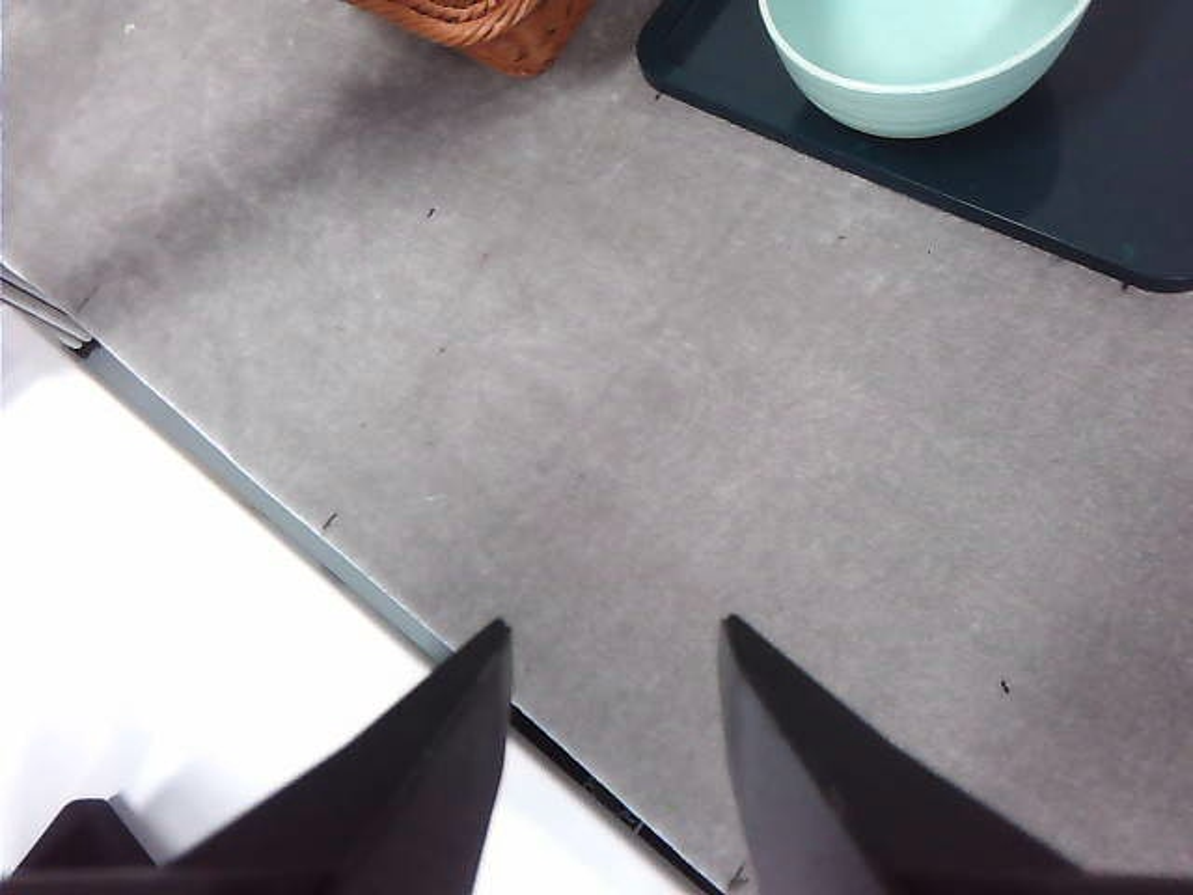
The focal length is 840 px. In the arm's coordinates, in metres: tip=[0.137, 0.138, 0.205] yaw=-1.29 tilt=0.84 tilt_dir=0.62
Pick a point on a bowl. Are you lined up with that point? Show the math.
Bowl: pixel (925, 68)
Spot straight below the gripper: (797, 741)
Gap right in the image ~ 0.075 m
Gap up in the image ~ 0.265 m
Image right, in the arm's axes = (cos(yaw), sin(yaw)) = (cos(-1.29), sin(-1.29)) = (0.277, -0.961)
Image up, in the arm's axes = (-sin(yaw), cos(yaw)) = (0.961, 0.277)
Move = gap right * image right + gap up * image up = 0.075 * (0.277, -0.961) + 0.265 * (0.961, 0.277) = (0.275, 0.001) m
New position = tip + move = (0.137, 0.138) + (0.275, 0.001) = (0.412, 0.139) m
Distance to move = sqrt(0.275**2 + 0.001**2) = 0.275 m
Lined up (within 0.02 m)? 0.275 >= 0.02, so no
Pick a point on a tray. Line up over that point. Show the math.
Tray: pixel (1117, 187)
Spot straight below the gripper: (797, 741)
Gap right in the image ~ 0.134 m
Gap up in the image ~ 0.193 m
Image right, in the arm's axes = (cos(yaw), sin(yaw)) = (cos(-1.29), sin(-1.29)) = (0.277, -0.961)
Image up, in the arm's axes = (-sin(yaw), cos(yaw)) = (0.961, 0.277)
Move = gap right * image right + gap up * image up = 0.134 * (0.277, -0.961) + 0.193 * (0.961, 0.277) = (0.223, -0.075) m
New position = tip + move = (0.137, 0.138) + (0.223, -0.075) = (0.360, 0.063) m
Distance to move = sqrt(0.223**2 + (-0.075)**2) = 0.235 m
Lined up already (within 0.02 m)? 0.235 >= 0.02, so no
